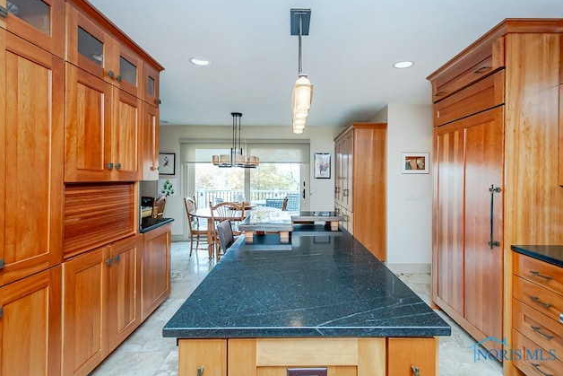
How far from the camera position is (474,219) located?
6.80ft

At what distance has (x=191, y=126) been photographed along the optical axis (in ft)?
18.0

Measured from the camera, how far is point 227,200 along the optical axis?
220 inches

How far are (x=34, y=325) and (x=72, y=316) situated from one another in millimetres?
239

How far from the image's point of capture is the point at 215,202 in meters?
5.73

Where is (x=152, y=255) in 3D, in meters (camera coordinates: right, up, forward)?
(-1.18, -0.62, 2.49)

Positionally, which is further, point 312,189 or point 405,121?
point 312,189

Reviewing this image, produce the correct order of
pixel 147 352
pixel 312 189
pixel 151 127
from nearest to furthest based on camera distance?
pixel 147 352, pixel 151 127, pixel 312 189

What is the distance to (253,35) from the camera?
2037 mm

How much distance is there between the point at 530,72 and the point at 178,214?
5.49m

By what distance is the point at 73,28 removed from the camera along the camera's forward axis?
5.09 ft

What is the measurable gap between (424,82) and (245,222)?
8.26ft

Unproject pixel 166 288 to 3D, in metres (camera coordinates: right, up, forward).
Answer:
(-1.21, -1.06, 2.84)

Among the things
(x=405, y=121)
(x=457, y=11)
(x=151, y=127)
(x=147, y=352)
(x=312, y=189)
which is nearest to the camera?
(x=457, y=11)

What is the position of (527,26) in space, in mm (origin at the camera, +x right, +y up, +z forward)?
(1579, 1035, 1736)

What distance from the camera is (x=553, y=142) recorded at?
1773 mm

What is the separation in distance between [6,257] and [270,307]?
1.22 meters

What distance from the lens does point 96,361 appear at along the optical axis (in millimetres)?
1766

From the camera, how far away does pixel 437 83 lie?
2.58m

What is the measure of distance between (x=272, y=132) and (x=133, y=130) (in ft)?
11.4

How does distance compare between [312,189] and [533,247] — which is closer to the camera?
[533,247]

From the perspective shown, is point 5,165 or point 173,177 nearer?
point 5,165

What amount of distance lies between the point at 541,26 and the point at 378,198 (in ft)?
8.52
